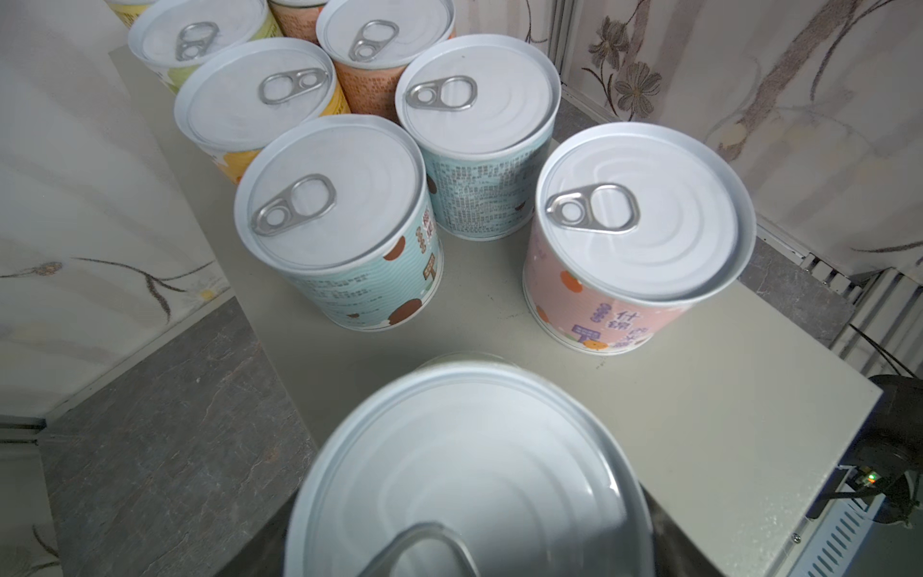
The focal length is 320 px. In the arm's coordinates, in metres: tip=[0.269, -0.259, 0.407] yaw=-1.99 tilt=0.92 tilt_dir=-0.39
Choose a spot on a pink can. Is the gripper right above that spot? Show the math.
Pink can: at (642, 239)
Going straight down, the gripper lands at: (474, 464)
Offset right in the picture ≈ 0.062 m
Offset up in the picture ≈ 0.067 m
Picture right, in the arm's axes = (cos(yaw), sin(yaw)) = (cos(-1.99), sin(-1.99)) = (-0.407, -0.913)
Picture up, in the arm's axes = (-sin(yaw), cos(yaw)) = (0.913, -0.407)
Move = offset right × picture right + offset up × picture up = 0.062 × (-0.407, -0.913) + 0.067 × (0.913, -0.407) = (0.036, -0.084) m
New position = tip + move = (0.269, -0.259) + (0.036, -0.084) = (0.305, -0.343) m
Length of the move = √(0.036² + (-0.084)²) = 0.091 m
Lined up (within 0.02 m)? 0.091 ≥ 0.02, so no
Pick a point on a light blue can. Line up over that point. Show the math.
Light blue can: at (479, 91)
Going straight down, the gripper lands at: (474, 464)
Offset right in the picture ≈ 0.006 m
Offset up in the picture ≈ 0.146 m
Picture right, in the arm's axes = (cos(yaw), sin(yaw)) = (cos(-1.99), sin(-1.99)) = (-0.407, -0.913)
Picture up, in the arm's axes = (-sin(yaw), cos(yaw)) = (0.913, -0.407)
Move = offset right × picture right + offset up × picture up = 0.006 × (-0.407, -0.913) + 0.146 × (0.913, -0.407) = (0.131, -0.065) m
New position = tip + move = (0.269, -0.259) + (0.131, -0.065) = (0.400, -0.324) m
Length of the move = √(0.131² + (-0.065)²) = 0.146 m
Lined up already (within 0.02 m)? 0.146 ≥ 0.02, so no
